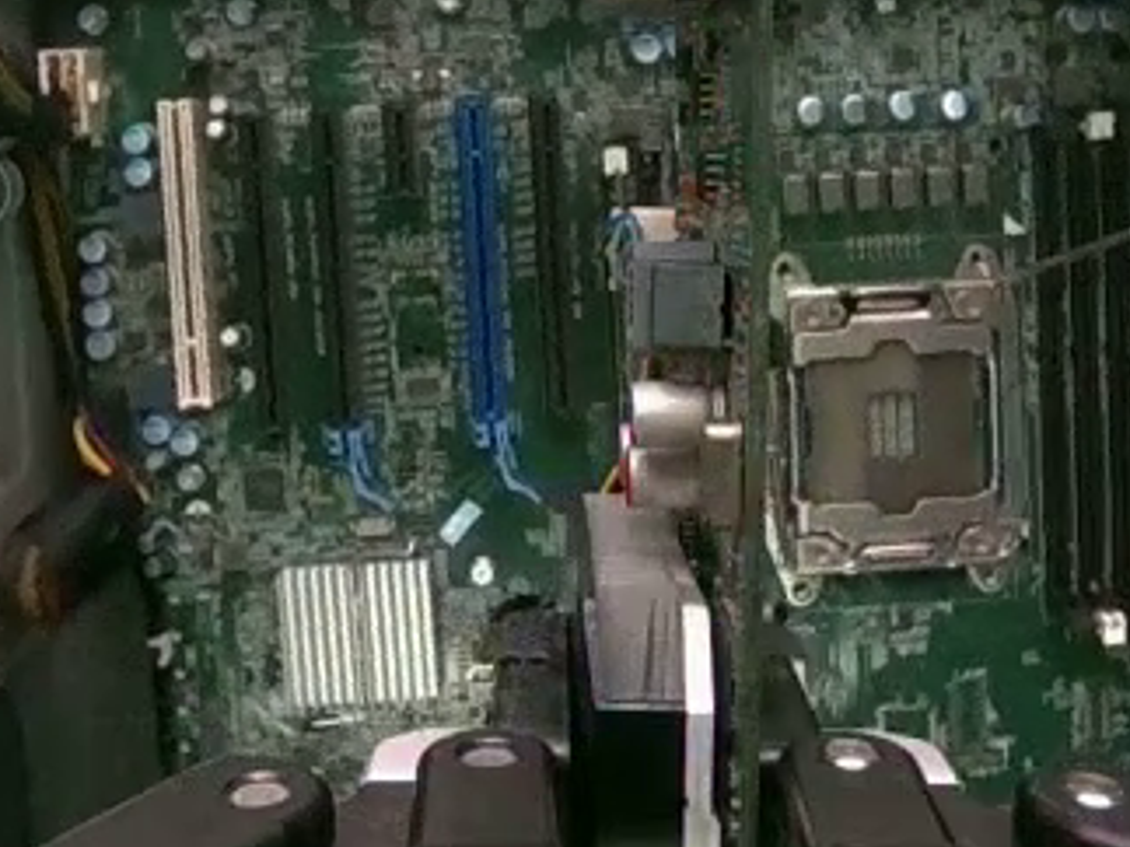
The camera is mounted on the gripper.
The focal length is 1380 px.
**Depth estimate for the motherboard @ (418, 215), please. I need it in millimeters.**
Approximately 393 millimeters.

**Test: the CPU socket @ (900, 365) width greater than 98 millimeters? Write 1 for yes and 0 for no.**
0

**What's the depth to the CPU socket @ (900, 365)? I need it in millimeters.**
I'd estimate 398 millimeters.

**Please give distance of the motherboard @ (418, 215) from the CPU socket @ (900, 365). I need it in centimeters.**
It's about 14.5 centimeters.

